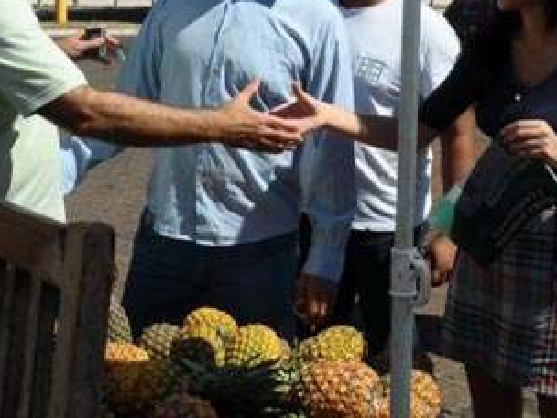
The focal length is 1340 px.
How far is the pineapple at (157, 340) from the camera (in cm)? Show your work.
Edges: (139, 337), (178, 337)
True span ≈ 9.5 cm
Apparent span = 178 - 139 = 39 px
Distance = focal length * true span / apparent span = 1340 * 9.5 / 39 = 326.4 cm
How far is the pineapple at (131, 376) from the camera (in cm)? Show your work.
Edges: (132, 342), (132, 417)
True span ≈ 16.9 cm
Apparent span = 417 - 342 = 75 px
Distance = focal length * true span / apparent span = 1340 * 16.9 / 75 = 301.9 cm
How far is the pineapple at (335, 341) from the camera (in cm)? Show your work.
Edges: (297, 346), (365, 346)
True span ≈ 16.1 cm
Apparent span = 365 - 297 = 68 px
Distance = focal length * true span / apparent span = 1340 * 16.1 / 68 = 317.3 cm
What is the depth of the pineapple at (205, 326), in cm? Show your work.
Edges: (182, 322), (238, 327)
True span ≈ 13.8 cm
Apparent span = sqrt((238 - 182)^2 + (327 - 322)^2) = 56 px
Distance = focal length * true span / apparent span = 1340 * 13.8 / 56 = 330.2 cm
